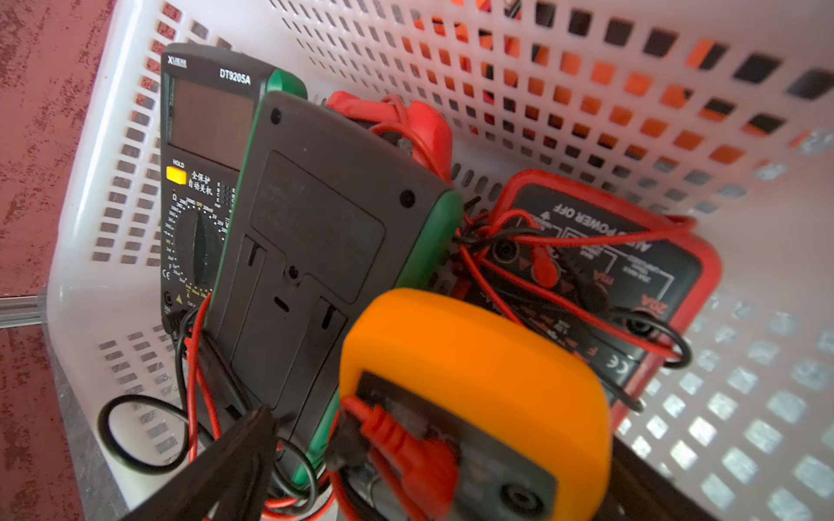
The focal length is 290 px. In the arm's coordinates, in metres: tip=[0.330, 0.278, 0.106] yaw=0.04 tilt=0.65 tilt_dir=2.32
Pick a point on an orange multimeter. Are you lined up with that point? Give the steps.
Orange multimeter: at (474, 353)
Going straight down, the gripper lands at: (414, 421)
Error right in the image ≈ 0.025 m
Error up in the image ≈ 0.030 m
Image right, in the arm's axes = (cos(yaw), sin(yaw)) = (cos(0.04), sin(0.04)) = (0.999, 0.040)
Image up, in the arm's axes = (-sin(yaw), cos(yaw)) = (-0.040, 0.999)
Move = error right × image right + error up × image up = 0.025 × (0.999, 0.040) + 0.030 × (-0.040, 0.999) = (0.024, 0.031) m
New position = tip + move = (0.330, 0.278) + (0.024, 0.031) = (0.354, 0.309) m
Length of the move = √(0.024² + 0.031²) = 0.039 m
Lined up (within 0.02 m)? 0.039 ≥ 0.02, so no
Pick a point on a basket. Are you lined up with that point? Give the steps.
Basket: at (76, 270)
Going straight down, the gripper lands at: (414, 421)
Error right in the image ≈ -0.244 m
Error up in the image ≈ 0.041 m
Image right, in the arm's axes = (cos(yaw), sin(yaw)) = (cos(0.04), sin(0.04)) = (0.999, 0.040)
Image up, in the arm's axes = (-sin(yaw), cos(yaw)) = (-0.040, 0.999)
Move = error right × image right + error up × image up = -0.244 × (0.999, 0.040) + 0.041 × (-0.040, 0.999) = (-0.245, 0.031) m
New position = tip + move = (0.330, 0.278) + (-0.245, 0.031) = (0.085, 0.309) m
Length of the move = √((-0.245)² + 0.031²) = 0.247 m
Lined up (within 0.02 m)? 0.247 ≥ 0.02, so no
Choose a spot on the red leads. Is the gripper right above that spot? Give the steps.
Red leads: at (192, 382)
Going straight down, the gripper lands at: (414, 421)
Error right in the image ≈ -0.105 m
Error up in the image ≈ -0.003 m
Image right, in the arm's axes = (cos(yaw), sin(yaw)) = (cos(0.04), sin(0.04)) = (0.999, 0.040)
Image up, in the arm's axes = (-sin(yaw), cos(yaw)) = (-0.040, 0.999)
Move = error right × image right + error up × image up = -0.105 × (0.999, 0.040) + (-0.003) × (-0.040, 0.999) = (-0.105, -0.007) m
New position = tip + move = (0.330, 0.278) + (-0.105, -0.007) = (0.225, 0.271) m
Length of the move = √((-0.105)² + (-0.007)²) = 0.105 m
Lined up (within 0.02 m)? 0.105 ≥ 0.02, so no
